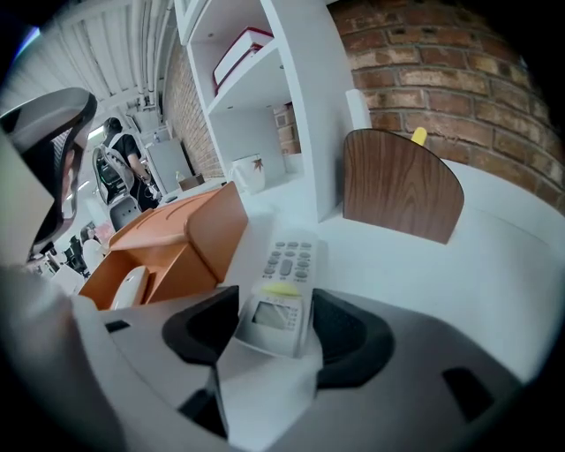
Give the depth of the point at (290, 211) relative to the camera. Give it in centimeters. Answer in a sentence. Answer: I'd estimate 24.4 cm.
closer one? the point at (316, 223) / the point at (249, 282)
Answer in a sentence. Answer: The point at (249, 282) is closest.
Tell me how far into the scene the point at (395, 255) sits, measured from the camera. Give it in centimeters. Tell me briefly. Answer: 11.8 cm, roughly.
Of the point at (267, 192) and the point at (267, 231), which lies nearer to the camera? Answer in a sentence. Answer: The point at (267, 231) is the nearer one.
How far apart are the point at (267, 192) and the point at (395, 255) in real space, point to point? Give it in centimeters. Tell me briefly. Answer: About 30.3 cm.
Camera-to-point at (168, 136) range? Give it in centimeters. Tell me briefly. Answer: Depth: 179.0 cm.
